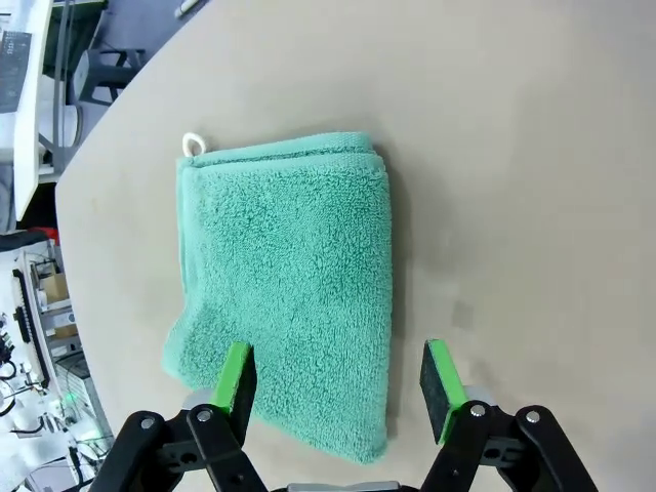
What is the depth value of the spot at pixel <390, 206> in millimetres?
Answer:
About 182 mm.
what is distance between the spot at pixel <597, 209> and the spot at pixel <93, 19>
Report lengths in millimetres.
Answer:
About 3298 mm.
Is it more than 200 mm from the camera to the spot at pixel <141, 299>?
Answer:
Yes.
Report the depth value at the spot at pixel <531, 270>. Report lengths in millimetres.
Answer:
About 145 mm.
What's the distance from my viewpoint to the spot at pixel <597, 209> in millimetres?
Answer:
About 125 mm.
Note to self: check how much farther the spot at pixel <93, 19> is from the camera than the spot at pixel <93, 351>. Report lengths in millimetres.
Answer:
About 1562 mm.
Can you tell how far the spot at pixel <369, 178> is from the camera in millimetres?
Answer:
About 168 mm.
